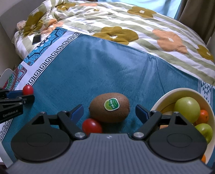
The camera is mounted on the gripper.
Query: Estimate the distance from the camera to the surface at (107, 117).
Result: Looks like 14.2 cm.
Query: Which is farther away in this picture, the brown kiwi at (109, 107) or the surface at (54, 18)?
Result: I'd go with the surface at (54, 18).
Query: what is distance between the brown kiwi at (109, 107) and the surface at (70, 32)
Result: approx 30.0 cm
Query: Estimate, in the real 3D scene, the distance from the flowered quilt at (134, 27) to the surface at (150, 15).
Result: I get 34.2 cm.
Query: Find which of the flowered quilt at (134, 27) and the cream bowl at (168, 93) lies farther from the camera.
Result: That's the flowered quilt.
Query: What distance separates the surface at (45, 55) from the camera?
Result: Close to 24.9 cm.
